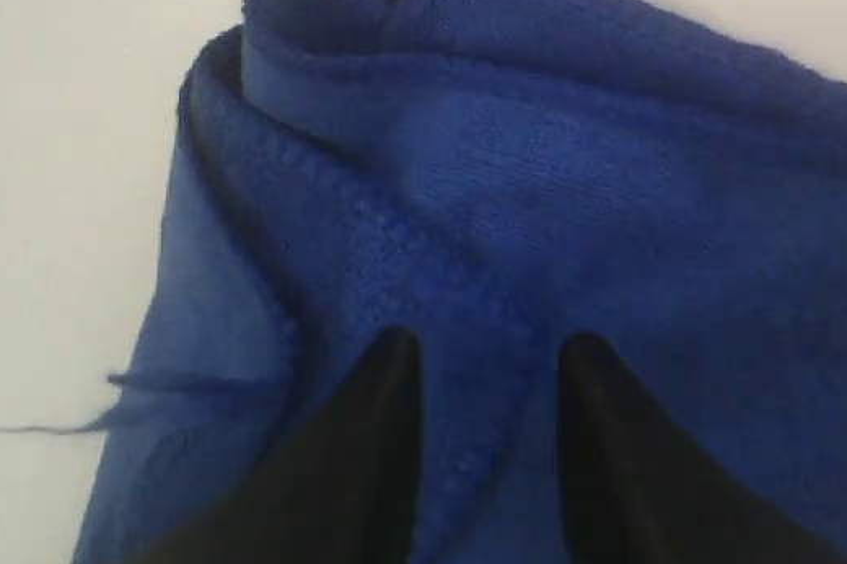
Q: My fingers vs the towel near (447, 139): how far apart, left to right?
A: The off-center distance of the towel near (447, 139) from the gripper centerline is 0.007 meters left.
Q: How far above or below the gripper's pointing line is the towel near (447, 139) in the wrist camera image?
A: The gripper's vertical error to the towel near (447, 139), expressed in its own frame, is 0.025 meters up.
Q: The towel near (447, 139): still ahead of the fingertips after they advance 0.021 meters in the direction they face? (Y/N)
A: Y.
